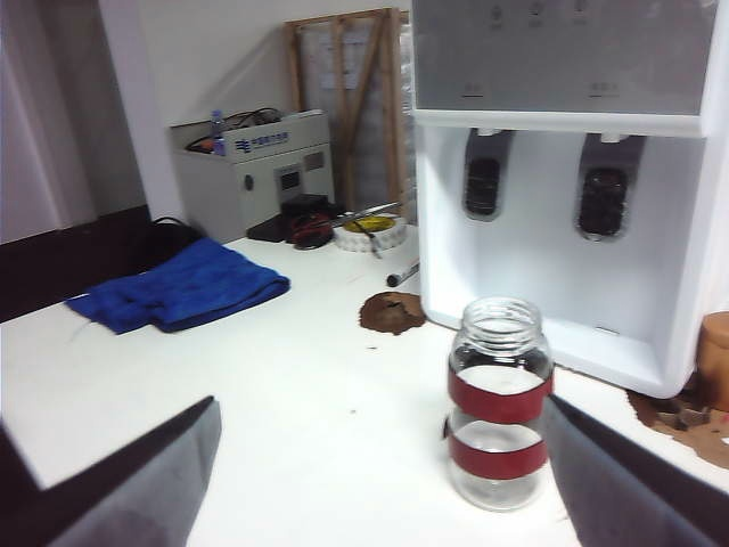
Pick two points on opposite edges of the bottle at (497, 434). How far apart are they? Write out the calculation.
Real size ≈ 13.5 cm
Opposite edges: (494, 510), (504, 299)
Apparent size = √((504 - 494)² + (510 - 299)²) = 211 px
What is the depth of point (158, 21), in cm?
208.4
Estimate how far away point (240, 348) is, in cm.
54.9
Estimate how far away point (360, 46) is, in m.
2.288
